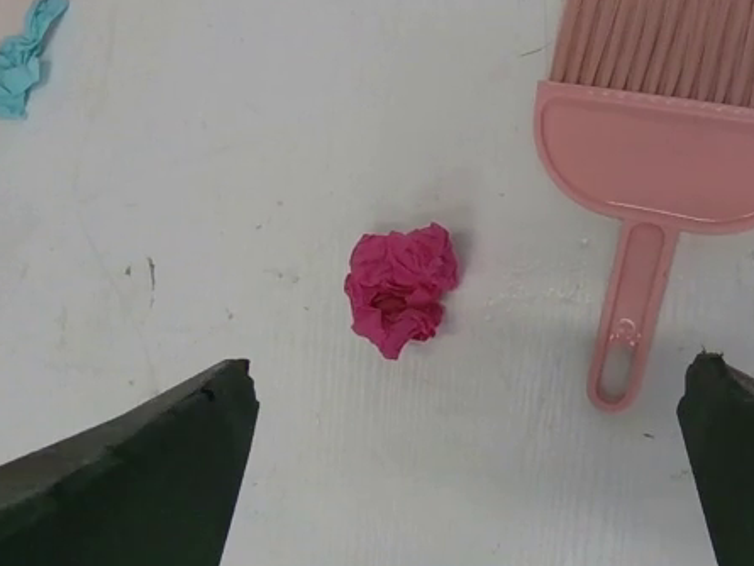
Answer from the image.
<question>Is there a round magenta wad in this image? Return a boolean.</question>
<answer>true</answer>
<question>Find a hand brush. Give the pixel, then the depth in m.</question>
<answer>(x=687, y=144), 0.30 m</answer>
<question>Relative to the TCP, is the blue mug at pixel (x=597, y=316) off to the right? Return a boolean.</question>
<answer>not visible</answer>
